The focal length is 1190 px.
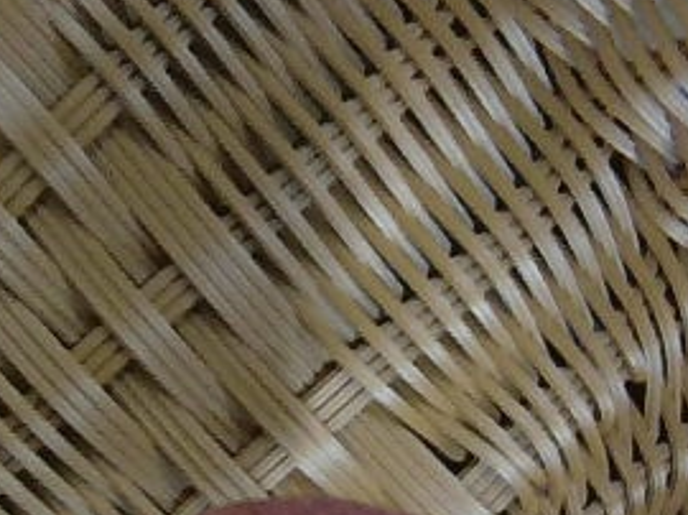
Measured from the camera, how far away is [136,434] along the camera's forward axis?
0.21m

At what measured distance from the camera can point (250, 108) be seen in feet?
0.66

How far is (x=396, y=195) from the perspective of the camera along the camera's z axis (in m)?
0.21

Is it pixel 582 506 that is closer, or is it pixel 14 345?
pixel 14 345

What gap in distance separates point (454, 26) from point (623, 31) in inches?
1.09

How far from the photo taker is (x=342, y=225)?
0.681ft

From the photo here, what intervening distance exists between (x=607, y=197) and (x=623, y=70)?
0.077 feet

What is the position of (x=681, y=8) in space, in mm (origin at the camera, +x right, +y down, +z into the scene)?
(52, -39, 193)

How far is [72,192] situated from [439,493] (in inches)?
3.36

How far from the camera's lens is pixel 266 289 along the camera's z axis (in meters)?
0.21

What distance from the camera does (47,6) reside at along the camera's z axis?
19.3cm

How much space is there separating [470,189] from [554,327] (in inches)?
1.17

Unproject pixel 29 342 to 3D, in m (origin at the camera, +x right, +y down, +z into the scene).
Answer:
(-0.054, 0.015, 0.200)

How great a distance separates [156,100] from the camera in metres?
0.20

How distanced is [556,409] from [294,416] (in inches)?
1.93

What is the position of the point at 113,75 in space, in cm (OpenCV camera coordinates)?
(-3.8, -3.1, 19.6)

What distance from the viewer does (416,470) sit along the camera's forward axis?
216 millimetres

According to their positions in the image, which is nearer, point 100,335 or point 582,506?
point 100,335

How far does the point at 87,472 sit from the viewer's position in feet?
0.67

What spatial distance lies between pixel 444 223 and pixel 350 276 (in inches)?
0.75
